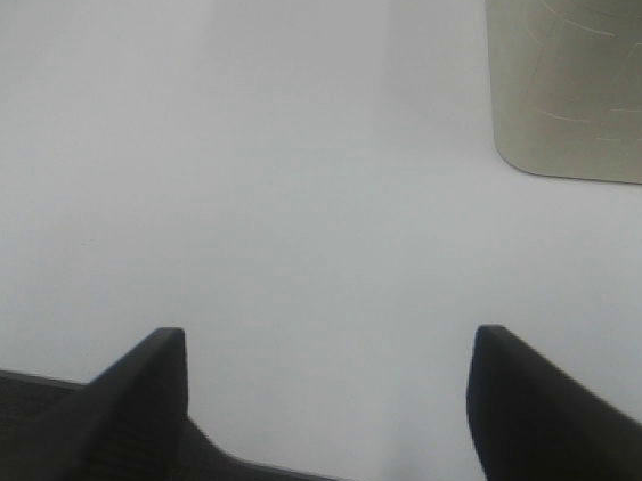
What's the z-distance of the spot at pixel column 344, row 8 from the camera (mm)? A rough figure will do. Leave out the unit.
495

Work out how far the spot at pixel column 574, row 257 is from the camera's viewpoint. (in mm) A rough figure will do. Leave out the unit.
369

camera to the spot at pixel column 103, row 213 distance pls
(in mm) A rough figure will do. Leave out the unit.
388

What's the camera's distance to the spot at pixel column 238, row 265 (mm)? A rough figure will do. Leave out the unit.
368

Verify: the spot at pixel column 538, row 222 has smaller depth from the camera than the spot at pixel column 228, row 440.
No.

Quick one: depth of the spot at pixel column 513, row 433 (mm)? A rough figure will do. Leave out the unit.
99

